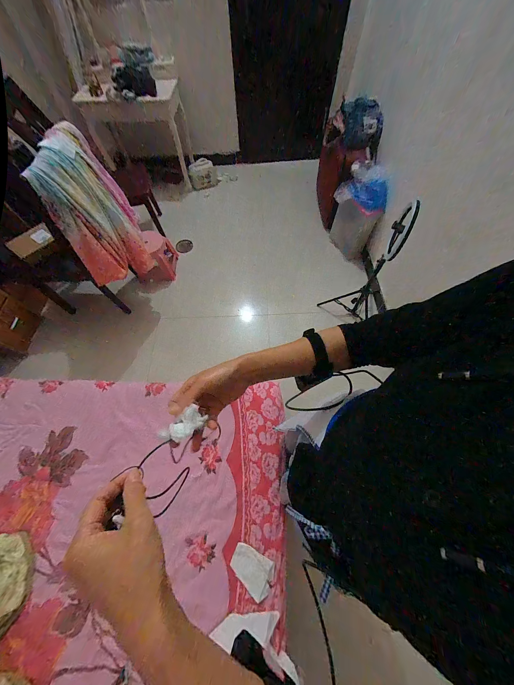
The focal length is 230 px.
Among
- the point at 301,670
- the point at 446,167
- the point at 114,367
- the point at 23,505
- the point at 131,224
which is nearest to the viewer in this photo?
the point at 446,167

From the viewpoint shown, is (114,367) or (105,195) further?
(114,367)

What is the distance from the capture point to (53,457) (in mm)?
961

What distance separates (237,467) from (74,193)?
54.02 inches

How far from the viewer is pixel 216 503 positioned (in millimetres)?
861

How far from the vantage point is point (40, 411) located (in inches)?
41.20

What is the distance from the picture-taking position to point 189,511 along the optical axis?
84.4 cm

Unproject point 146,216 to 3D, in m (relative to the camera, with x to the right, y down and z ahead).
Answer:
(-0.883, -1.005, 1.870)

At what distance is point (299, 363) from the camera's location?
404 mm

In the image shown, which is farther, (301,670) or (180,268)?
(180,268)

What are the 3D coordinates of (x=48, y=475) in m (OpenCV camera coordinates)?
(-0.827, 0.528, 0.934)

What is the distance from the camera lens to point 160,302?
1972 mm

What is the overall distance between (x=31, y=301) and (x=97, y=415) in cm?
104.8

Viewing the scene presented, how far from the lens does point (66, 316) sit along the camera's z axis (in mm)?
1605

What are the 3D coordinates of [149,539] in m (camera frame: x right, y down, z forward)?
(-0.101, 0.185, 0.220)

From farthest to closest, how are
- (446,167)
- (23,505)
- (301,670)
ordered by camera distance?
(23,505)
(301,670)
(446,167)

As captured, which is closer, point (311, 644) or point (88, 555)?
point (88, 555)

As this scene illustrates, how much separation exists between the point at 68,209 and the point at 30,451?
106.3 centimetres

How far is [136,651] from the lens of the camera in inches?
7.06

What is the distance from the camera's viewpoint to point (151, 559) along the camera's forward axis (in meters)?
0.212

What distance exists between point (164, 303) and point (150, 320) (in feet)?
0.637

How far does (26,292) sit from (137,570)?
1.871 meters

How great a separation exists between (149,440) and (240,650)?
2.812ft
